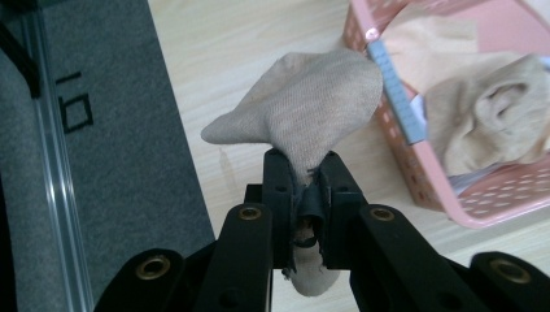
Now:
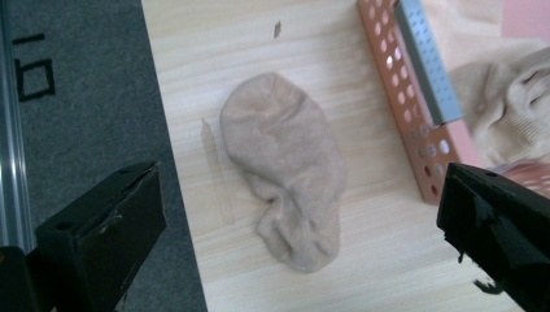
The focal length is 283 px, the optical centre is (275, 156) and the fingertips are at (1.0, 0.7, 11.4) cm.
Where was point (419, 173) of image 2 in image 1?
[409, 180]
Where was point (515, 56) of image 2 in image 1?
[488, 70]
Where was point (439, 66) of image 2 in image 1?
[403, 99]
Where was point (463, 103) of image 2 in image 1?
[443, 116]
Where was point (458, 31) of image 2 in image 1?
[436, 51]
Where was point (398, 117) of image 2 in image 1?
[387, 133]
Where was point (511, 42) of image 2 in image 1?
[484, 57]
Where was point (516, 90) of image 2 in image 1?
[482, 105]
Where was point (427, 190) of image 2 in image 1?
[416, 195]
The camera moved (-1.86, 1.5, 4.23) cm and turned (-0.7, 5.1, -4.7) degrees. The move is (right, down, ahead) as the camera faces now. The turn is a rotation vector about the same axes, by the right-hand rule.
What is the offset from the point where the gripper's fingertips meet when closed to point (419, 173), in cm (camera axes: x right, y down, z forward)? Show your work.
In image 1: (409, 180)
Lens distortion: small
With the camera's turn undone = (409, 180) rotated by (0.7, -5.1, 4.7) degrees = (377, 185)
Shift in x = 377 − 419 = -42 px
Pixels from centre = 377 − 275 = 102 px
Depth = (focal length × move right − pixels from centre × move ahead) ÷ shift = (283 × (-1.86) − 102 × 4.23) ÷ (-42) = (-526.38 − 431.46) ÷ (-42) = -957.84 ÷ (-42) = 22.8 cm
Right of the camera = (x − centre x) × depth ÷ focal length = (419 − 275) × 22.8 ÷ 283 = 11.6 cm
Down from the camera = (y − centre y) × depth ÷ focal length = (173 − 156) × 22.8 ÷ 283 = 1.4 cm
Offset = (right, down, depth) − fingertips = (11.6, 1.4, 22.8) − (1.0, 0.7, 11.4) = (10.6, 0.7, 11.4) cm
Between the fingers? no
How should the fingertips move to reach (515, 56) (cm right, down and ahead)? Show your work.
In image 1: (488, 70)
Lens distortion: small
With the camera's turn undone = (488, 70) rotated by (0.7, -5.1, 4.7) degrees = (457, 87)
Shift in x = 457 − 515 = -58 px
Pixels from centre = 457 − 275 = 182 px
Depth = (focal length × move right − pixels from centre × move ahead) ÷ shift = (283 × (-1.86) − 182 × 4.23) ÷ (-58) = (-526.38 − 769.86) ÷ (-58) = -1296.24 ÷ (-58) = 22.3 cm
Right of the camera ≈ 19.2 cm
Down from the camera ≈ -8.0 cm
Offset = (right, down, depth) − fingertips = (19.2, -8.0, 22.3) − (1.0, 0.7, 11.4) = (18.2, -8.7, 10.9) cm
Between the fingers? no
